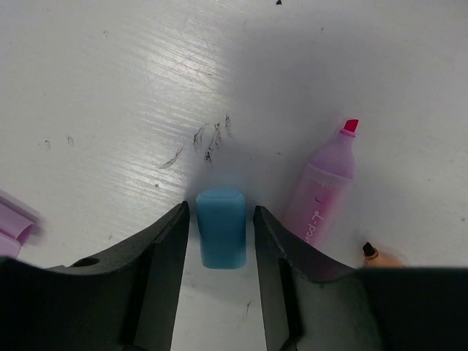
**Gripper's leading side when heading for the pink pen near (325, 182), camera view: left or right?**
right

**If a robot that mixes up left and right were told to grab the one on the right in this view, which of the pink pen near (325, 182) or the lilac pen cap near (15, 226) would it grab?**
the lilac pen cap

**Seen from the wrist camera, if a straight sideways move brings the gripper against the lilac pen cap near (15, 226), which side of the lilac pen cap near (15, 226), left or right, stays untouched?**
left

